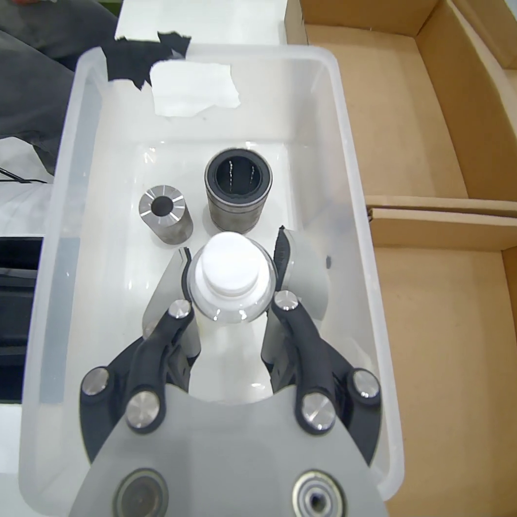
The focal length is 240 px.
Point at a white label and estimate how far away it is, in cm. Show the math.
Pixel: (196, 91)
Edge pixels: (152, 92), (232, 81)
Size in pixels = sqrt((232 - 152)**2 + (92 - 81)**2) = 81 px
Actual size ~ 7.1 cm
Depth = focal length * actual size / size in pixels = 240 * 7.1 / 81 = 21.0 cm
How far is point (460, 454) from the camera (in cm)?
19.4
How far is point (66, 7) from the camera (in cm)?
40.4
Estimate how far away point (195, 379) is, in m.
0.207
